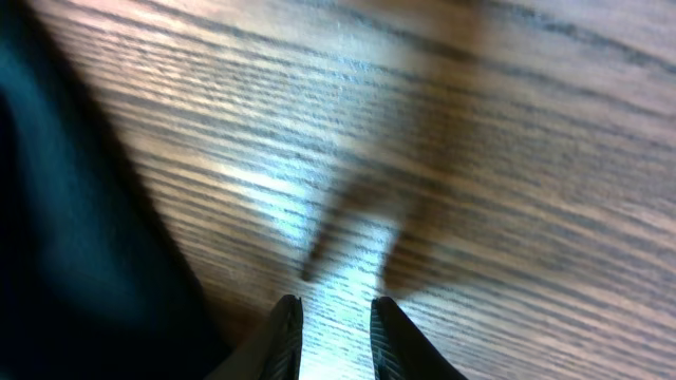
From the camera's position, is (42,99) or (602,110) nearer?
(602,110)

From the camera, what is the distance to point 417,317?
102mm

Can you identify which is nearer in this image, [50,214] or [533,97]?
[533,97]

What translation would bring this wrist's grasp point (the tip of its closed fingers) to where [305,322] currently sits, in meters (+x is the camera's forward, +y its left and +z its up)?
(0.019, 0.009, -0.010)

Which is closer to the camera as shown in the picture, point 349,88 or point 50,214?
point 349,88

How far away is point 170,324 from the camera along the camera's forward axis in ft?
0.376

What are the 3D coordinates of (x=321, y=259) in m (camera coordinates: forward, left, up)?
(0.100, 0.004, -0.021)

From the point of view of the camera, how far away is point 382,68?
0.073 m

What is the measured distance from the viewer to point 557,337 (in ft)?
0.311

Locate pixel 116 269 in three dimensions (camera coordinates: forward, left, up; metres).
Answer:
(0.107, 0.069, -0.026)

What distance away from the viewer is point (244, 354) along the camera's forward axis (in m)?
0.062

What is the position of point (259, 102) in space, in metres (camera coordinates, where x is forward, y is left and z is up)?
(0.083, 0.018, 0.021)

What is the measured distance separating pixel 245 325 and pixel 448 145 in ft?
0.304

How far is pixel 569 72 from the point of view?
0.066m

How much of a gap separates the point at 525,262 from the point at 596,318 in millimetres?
26

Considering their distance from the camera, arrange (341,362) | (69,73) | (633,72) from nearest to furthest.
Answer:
(633,72), (69,73), (341,362)

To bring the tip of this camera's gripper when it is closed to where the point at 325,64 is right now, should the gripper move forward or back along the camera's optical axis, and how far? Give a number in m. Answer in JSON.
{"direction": "back", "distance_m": 0.019}

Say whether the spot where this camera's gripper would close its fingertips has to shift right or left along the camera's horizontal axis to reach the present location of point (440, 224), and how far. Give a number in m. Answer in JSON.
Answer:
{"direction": "right", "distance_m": 0.027}

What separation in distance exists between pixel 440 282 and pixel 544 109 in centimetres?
5.1

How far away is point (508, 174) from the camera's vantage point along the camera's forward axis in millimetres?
78

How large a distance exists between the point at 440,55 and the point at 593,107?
0.032 metres

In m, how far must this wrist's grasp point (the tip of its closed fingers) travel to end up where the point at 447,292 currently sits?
0.032

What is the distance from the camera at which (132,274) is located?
108 millimetres

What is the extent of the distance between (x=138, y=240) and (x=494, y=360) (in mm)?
116

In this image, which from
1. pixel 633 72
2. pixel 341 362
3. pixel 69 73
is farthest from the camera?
pixel 341 362

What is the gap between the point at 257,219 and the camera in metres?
0.098

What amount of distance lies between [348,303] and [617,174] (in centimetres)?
7.6
